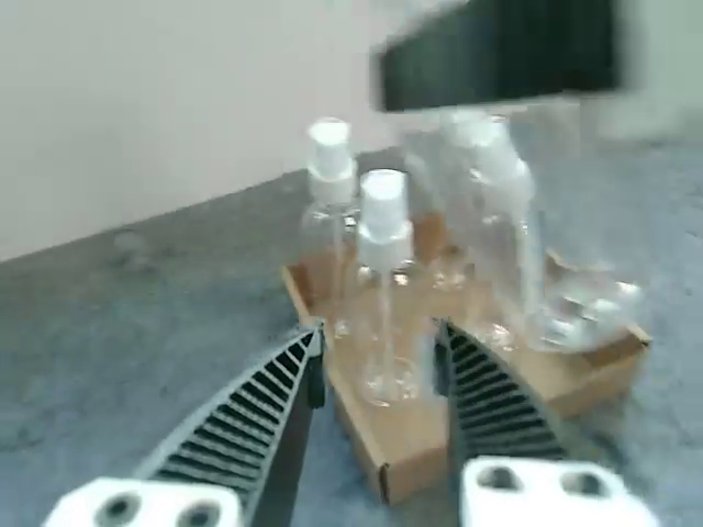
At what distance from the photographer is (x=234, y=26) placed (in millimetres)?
384

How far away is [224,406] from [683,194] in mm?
433

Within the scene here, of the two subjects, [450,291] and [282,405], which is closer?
[282,405]

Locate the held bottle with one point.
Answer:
(499, 221)

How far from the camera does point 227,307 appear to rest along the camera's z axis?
35.1 cm

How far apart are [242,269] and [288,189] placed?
0.368 ft

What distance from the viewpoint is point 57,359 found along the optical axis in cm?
32.9

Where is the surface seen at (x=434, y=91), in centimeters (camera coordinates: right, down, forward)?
(1.7, -3.4, 10.0)

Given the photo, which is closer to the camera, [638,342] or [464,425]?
[464,425]

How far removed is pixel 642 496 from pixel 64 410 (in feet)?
1.03

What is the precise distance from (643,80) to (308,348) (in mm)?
85

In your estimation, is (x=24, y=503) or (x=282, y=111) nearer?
(x=24, y=503)

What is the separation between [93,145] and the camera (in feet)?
1.30

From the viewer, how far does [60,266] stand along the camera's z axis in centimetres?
40.5

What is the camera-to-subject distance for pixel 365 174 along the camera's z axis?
18.50 inches

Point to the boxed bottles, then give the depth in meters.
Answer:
[328,209], 0.256 meters

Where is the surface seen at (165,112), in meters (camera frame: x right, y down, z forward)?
(-0.149, -0.121, 0.401)

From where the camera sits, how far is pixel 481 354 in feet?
0.36

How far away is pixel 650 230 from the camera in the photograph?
37.5cm
